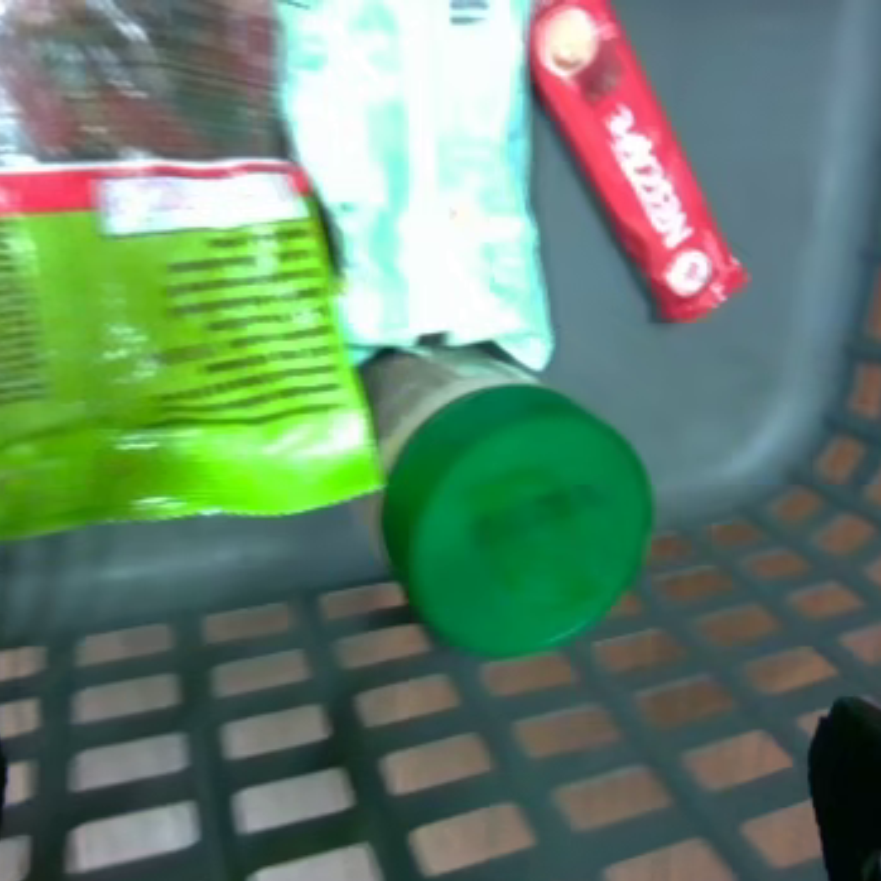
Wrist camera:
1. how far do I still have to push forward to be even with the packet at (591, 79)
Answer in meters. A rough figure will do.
0.20 meters
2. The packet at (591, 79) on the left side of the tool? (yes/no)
no
